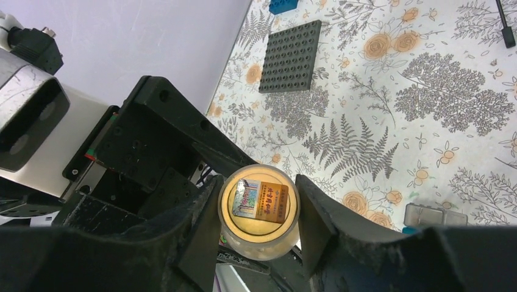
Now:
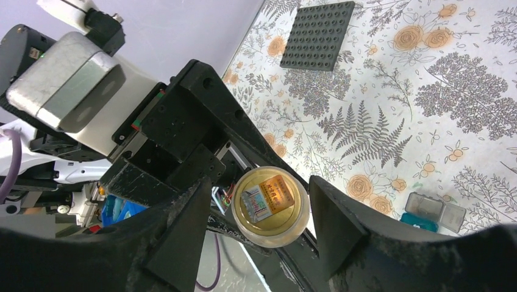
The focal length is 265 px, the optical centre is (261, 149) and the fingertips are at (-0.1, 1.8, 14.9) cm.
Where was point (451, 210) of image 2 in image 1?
[453, 218]
